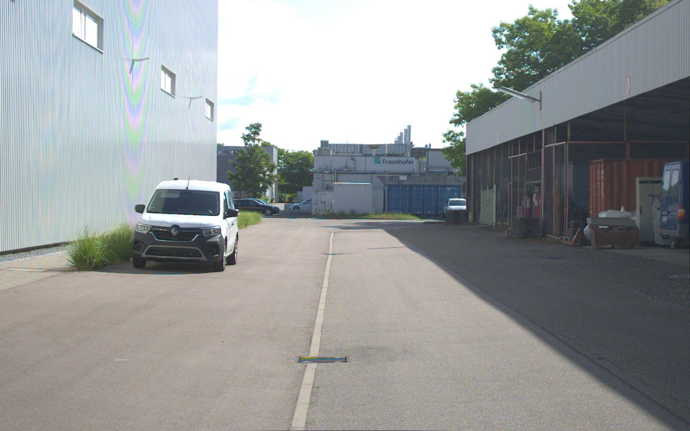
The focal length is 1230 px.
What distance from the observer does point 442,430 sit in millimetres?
8229

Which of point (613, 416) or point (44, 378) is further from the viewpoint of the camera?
point (44, 378)

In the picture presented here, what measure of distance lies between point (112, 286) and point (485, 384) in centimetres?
1061

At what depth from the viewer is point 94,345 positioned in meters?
12.5

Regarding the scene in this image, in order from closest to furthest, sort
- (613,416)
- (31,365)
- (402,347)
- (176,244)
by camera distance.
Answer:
(613,416) → (31,365) → (402,347) → (176,244)

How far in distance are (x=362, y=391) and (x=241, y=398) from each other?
101 cm

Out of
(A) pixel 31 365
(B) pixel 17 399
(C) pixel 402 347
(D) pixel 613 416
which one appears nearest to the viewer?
(D) pixel 613 416

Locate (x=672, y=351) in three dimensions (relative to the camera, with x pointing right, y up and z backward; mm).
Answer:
(3161, -1336, -11782)

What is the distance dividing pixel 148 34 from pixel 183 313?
92.0ft

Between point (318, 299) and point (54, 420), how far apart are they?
10760mm

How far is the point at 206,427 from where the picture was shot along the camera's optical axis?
8375 mm

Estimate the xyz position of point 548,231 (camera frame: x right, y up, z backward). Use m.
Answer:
(7.24, -0.71, -43.37)

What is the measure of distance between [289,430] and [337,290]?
12473 millimetres

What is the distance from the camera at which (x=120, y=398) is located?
938 centimetres

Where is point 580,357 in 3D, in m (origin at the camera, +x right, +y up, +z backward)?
(2.23, -1.36, -11.53)

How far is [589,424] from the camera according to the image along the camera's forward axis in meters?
8.23

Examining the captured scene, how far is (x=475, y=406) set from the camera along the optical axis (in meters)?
9.23

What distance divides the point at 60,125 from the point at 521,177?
2872 centimetres

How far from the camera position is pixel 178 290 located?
19430 mm

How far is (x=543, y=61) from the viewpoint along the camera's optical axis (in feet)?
241

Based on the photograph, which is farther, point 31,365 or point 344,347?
point 344,347

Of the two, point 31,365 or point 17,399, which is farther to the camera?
point 31,365

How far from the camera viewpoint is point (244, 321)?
15.4m
